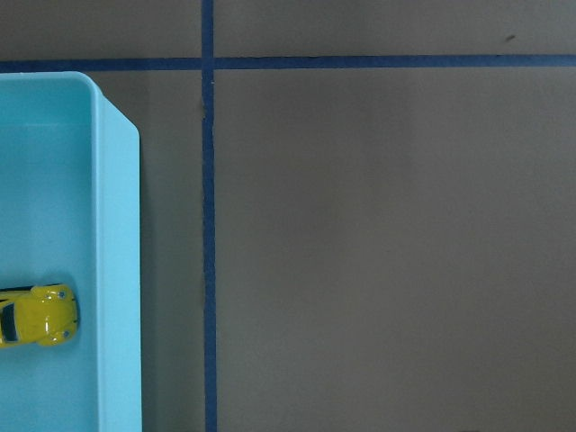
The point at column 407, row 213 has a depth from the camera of 356 mm.
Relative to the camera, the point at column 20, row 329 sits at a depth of 318 mm.
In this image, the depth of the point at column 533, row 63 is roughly 357 mm.
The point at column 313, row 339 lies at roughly 356 mm from the camera.
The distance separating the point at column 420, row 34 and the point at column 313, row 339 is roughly 277 mm.
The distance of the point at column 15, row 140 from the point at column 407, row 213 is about 337 mm.
